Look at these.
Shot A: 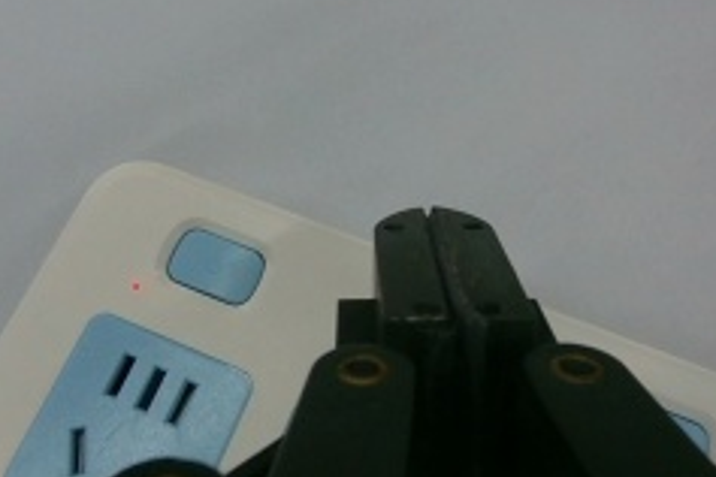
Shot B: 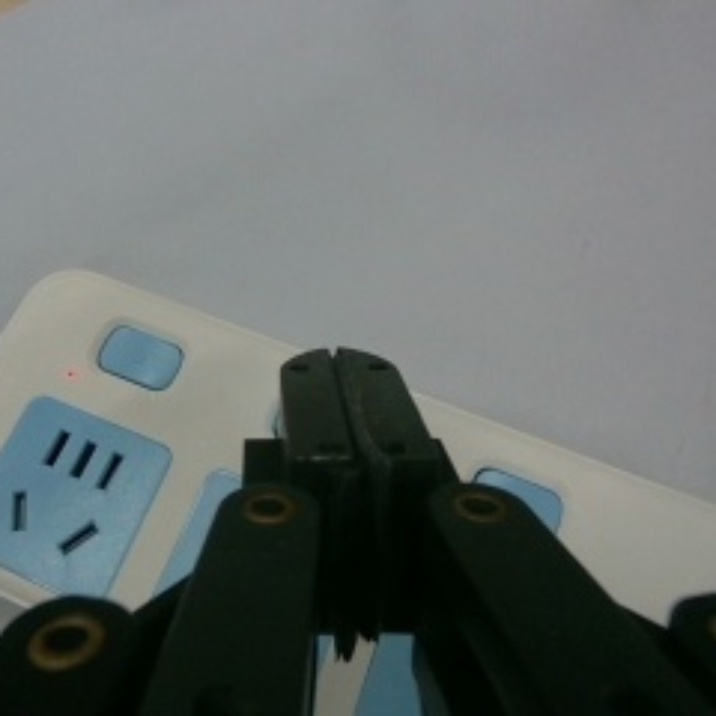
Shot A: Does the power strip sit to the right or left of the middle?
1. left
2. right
1.

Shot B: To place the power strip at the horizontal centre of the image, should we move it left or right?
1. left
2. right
2.

